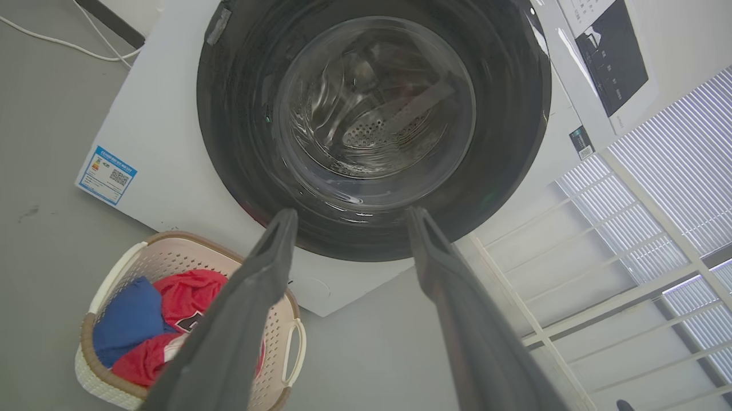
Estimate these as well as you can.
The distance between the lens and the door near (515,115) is 39 centimeters.
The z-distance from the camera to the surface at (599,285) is 156 centimeters.
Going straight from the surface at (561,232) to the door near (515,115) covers 167 centimeters.
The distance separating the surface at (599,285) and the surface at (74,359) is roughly 214 centimeters.
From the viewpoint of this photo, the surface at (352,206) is 52 centimeters away.
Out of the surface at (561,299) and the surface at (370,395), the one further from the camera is the surface at (561,299).
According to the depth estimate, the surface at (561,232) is 169 centimeters from the camera.
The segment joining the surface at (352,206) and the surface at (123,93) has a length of 39 centimeters.
